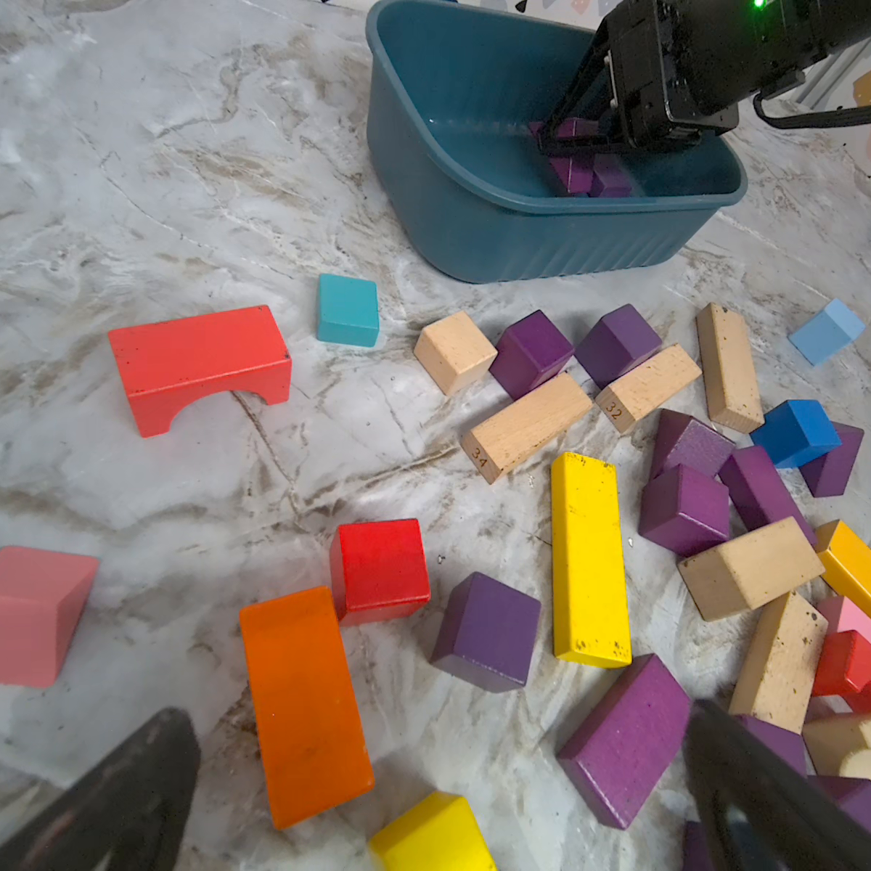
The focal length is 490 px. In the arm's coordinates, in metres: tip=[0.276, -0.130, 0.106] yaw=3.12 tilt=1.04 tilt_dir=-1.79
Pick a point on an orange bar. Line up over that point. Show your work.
Orange bar: pixel (304, 702)
Spot straight below the gripper: (360, 739)
Gap right in the image ≈ -0.023 m
Gap up in the image ≈ 0.009 m
Image right, in the arm's axes = (cos(yaw), sin(yaw)) = (cos(3.12), sin(3.12)) = (-1.000, 0.022)
Image up, in the arm's axes = (-sin(yaw), cos(yaw)) = (-0.022, -1.000)
Move = gap right * image right + gap up * image up = -0.023 * (-1.000, 0.022) + 0.009 * (-0.022, -1.000) = (0.023, -0.010) m
Target = tip + move = (0.276, -0.130) + (0.023, -0.010) = (0.299, -0.140) m
Distance to move = sqrt(0.023^2 + (-0.010)^2) = 0.025 m
Lined up already (within 0.02 m)? 0.025 >= 0.02, so no
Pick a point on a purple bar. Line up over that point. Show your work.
Purple bar: pixel (626, 738)
Spot straight below the gripper: (360, 739)
Gap right in the image ≈ 0.099 m
Gap up in the image ≈ 0.000 m
Image right, in the arm's axes = (cos(yaw), sin(yaw)) = (cos(3.12), sin(3.12)) = (-1.000, 0.022)
Image up, in the arm's axes = (-sin(yaw), cos(yaw)) = (-0.022, -1.000)
Move = gap right * image right + gap up * image up = 0.099 * (-1.000, 0.022) + 0.000 * (-0.022, -1.000) = (-0.099, 0.002) m
Target = tip + move = (0.276, -0.130) + (-0.099, 0.002) = (0.177, -0.128) m
Distance to move = sqrt((-0.099)^2 + 0.002^2) = 0.099 m
Lined up already (within 0.02 m)? 0.099 >= 0.02, so no
